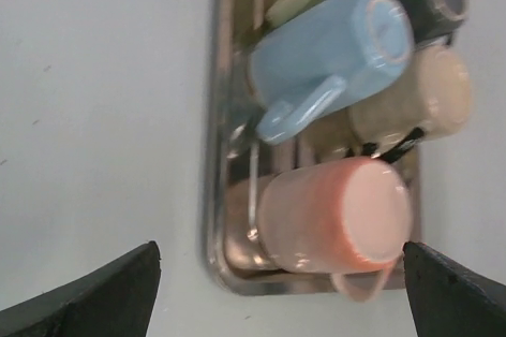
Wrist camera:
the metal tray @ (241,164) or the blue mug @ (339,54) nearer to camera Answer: The blue mug
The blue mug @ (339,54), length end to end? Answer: 5.1 in
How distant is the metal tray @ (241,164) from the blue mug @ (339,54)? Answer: 4.4 in
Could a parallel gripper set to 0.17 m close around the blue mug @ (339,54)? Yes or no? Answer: Yes
